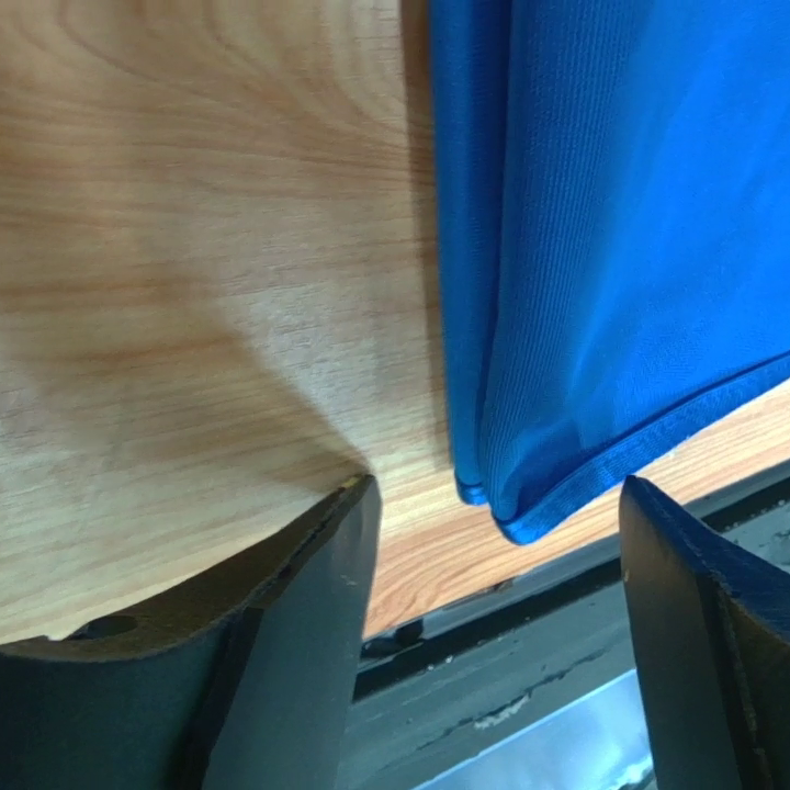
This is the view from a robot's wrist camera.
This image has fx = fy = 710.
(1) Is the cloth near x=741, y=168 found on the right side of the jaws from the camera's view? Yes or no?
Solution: Yes.
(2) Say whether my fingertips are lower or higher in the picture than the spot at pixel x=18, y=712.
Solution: The fingertips are higher in the picture.
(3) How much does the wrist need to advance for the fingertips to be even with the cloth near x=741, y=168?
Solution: Looks like 3.9 cm.
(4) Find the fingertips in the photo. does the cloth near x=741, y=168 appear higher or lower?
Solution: In the photo, the cloth near x=741, y=168 appears higher than the fingertips.
